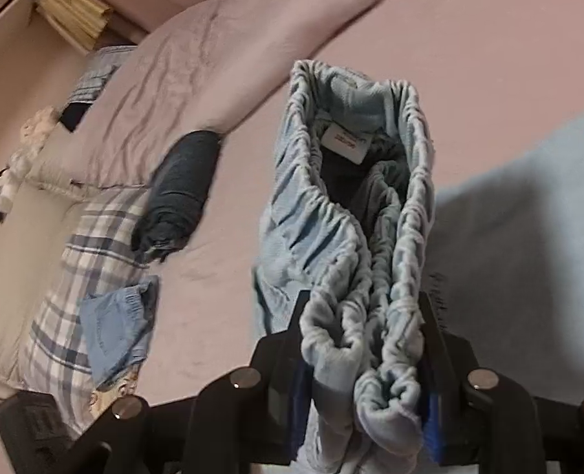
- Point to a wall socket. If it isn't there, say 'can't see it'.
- can't see it
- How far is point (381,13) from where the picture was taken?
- 41.0 cm
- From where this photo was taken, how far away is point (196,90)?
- 93.1 cm
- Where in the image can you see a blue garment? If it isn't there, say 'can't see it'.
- (117,324)
